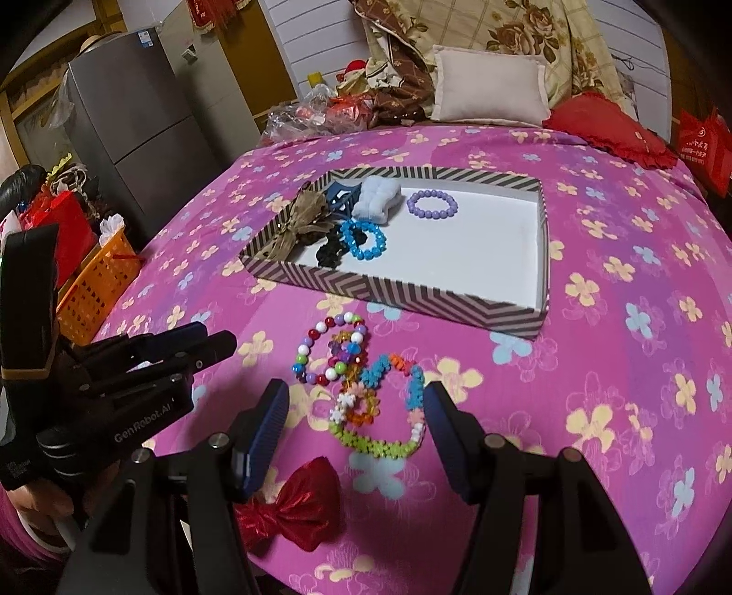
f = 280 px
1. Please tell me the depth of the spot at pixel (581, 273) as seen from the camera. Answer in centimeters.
21
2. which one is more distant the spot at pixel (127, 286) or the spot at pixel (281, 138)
spot at pixel (281, 138)
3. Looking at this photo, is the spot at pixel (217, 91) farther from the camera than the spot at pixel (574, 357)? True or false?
true
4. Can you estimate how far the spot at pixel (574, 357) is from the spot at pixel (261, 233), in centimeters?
37
